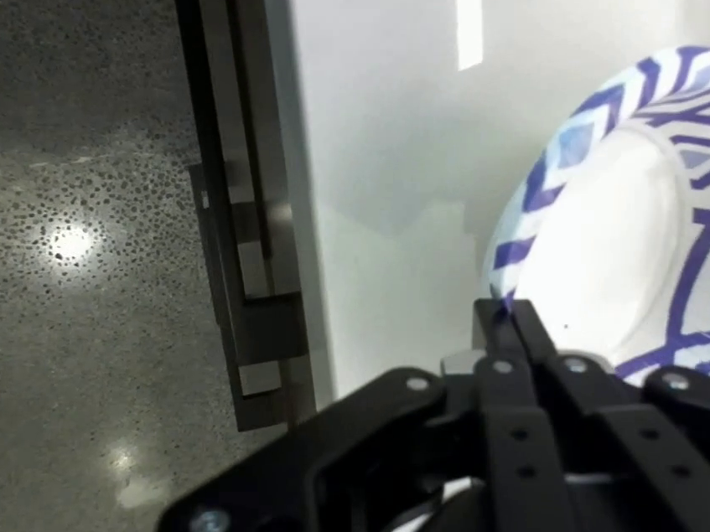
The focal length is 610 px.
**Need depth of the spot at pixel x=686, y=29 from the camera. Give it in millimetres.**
That's 222 millimetres.

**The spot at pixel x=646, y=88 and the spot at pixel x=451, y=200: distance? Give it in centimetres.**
Close to 7.8 centimetres.

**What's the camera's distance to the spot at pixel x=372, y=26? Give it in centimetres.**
19.0 centimetres.

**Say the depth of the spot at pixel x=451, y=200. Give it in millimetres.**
Around 217 millimetres.

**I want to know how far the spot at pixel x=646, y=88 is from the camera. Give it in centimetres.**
Around 15.6 centimetres.

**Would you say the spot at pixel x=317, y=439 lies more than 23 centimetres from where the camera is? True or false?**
false

